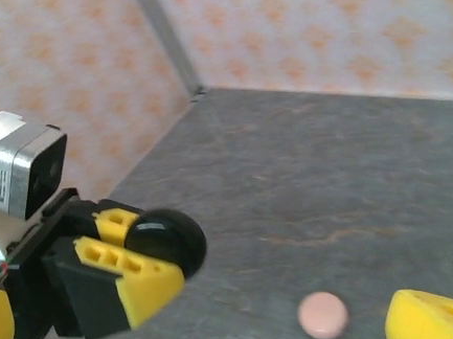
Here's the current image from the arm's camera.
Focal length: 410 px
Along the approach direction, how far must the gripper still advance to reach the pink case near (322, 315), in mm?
239 mm

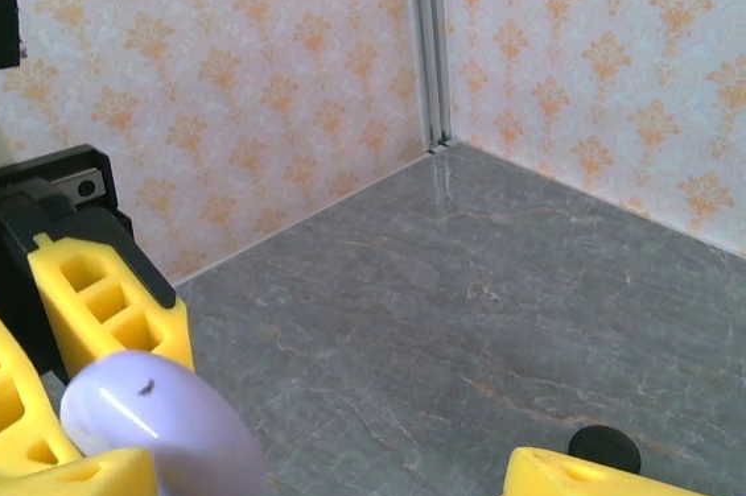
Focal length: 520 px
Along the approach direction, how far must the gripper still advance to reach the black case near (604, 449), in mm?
224 mm

